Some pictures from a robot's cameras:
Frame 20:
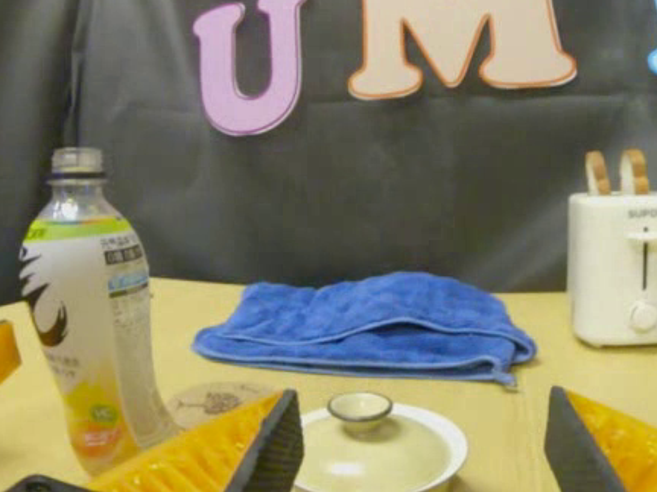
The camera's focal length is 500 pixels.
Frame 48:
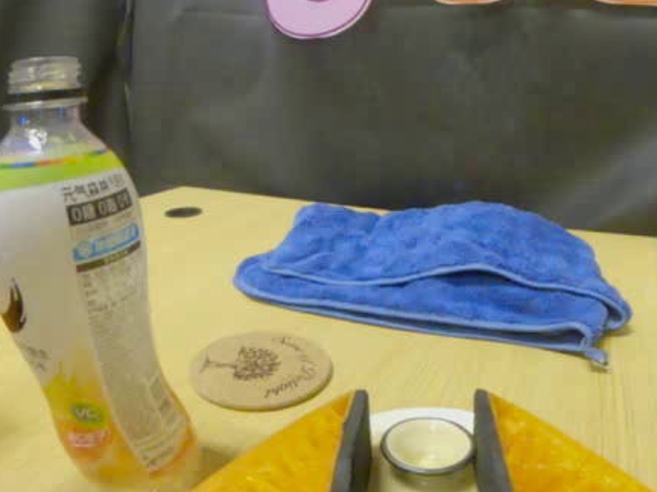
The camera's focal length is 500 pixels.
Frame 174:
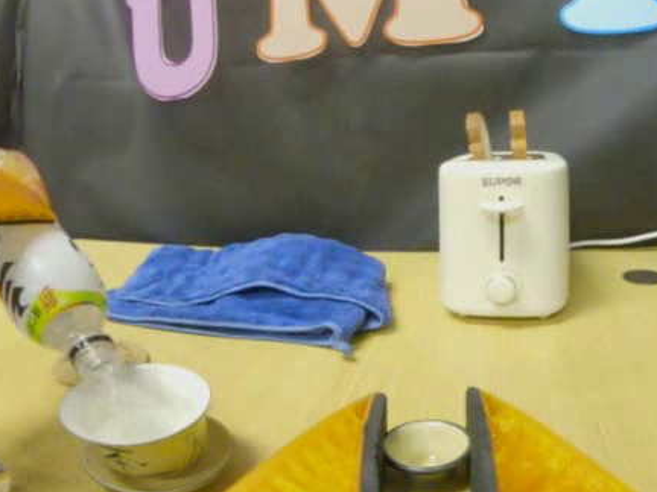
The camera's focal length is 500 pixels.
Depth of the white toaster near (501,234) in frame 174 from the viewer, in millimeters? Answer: 438mm
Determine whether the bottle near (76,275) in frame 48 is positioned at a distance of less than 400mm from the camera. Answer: yes
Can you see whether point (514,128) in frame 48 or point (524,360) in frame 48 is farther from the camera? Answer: point (514,128) in frame 48
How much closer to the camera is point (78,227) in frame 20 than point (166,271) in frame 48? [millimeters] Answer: 315mm
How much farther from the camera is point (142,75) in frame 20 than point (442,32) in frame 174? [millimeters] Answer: 288mm
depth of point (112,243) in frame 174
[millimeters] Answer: 959mm
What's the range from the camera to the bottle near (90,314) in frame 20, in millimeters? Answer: 214mm
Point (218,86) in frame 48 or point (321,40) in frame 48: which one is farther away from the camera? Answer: point (218,86) in frame 48
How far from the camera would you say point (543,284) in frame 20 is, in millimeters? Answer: 753mm
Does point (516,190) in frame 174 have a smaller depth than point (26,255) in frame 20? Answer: no
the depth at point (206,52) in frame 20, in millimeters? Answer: 931mm
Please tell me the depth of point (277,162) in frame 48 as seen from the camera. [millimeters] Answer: 913mm
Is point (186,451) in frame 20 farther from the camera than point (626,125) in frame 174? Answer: no
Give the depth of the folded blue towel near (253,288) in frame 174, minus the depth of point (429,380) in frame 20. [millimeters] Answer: 93mm
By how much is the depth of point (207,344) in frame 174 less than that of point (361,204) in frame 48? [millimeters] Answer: 374mm
